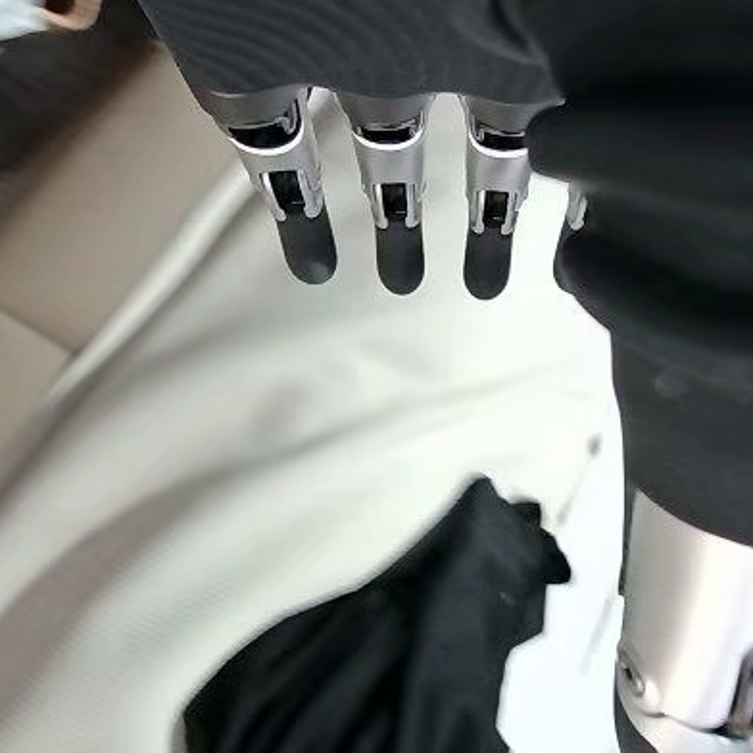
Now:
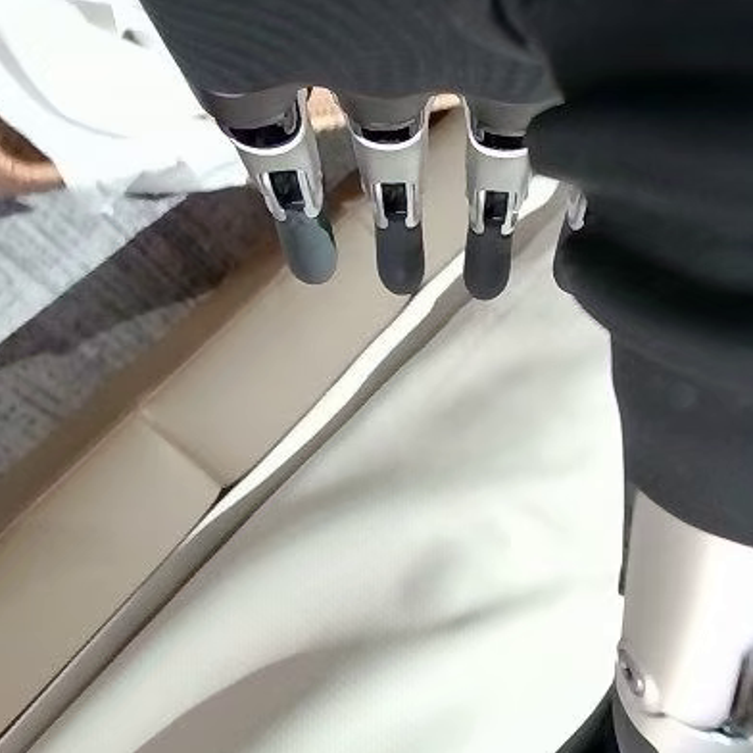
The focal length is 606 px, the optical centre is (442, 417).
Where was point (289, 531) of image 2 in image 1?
[142, 385]
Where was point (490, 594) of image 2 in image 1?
[338, 421]
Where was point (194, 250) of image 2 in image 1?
[14, 111]
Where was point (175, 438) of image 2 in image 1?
[12, 308]
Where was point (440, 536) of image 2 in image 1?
[287, 375]
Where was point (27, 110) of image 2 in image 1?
out of view
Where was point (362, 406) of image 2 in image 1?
[206, 262]
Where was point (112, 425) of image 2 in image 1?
out of view
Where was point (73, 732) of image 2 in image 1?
out of view
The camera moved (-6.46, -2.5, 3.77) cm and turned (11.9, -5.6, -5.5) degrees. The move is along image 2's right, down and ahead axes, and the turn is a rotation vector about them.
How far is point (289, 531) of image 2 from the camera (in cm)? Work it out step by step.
In image 1: (142, 385)
Lens distortion: small
Corrected for the turn = (142, 385) rotated by (-11.9, 5.6, 5.5) degrees = (209, 485)
Shift in x = 209 - 289 = -80 px
Pixels from centre = 209 - 442 = -233 px
Depth = (focal length * move right - pixels from centre * move ahead) / shift = (606 * (-6.46) - (-233) * 3.77) / (-80) = (-3914.76 - (-878.41)) / (-80) = -3036.35 / (-80) = 38.0 cm
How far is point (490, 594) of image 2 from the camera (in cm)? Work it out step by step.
In image 1: (338, 421)
Lens distortion: small
Corrected for the turn = (338, 421) rotated by (-11.9, 5.6, 5.5) degrees = (391, 541)
Shift in x = 391 - 490 = -99 px
Pixels from centre = 391 - 442 = -51 px
Depth = (focal length * move right - pixels from centre * move ahead) / shift = (606 * (-6.46) - (-51) * 3.77) / (-99) = (-3914.76 - (-192.27)) / (-99) = -3722.49 / (-99) = 37.6 cm
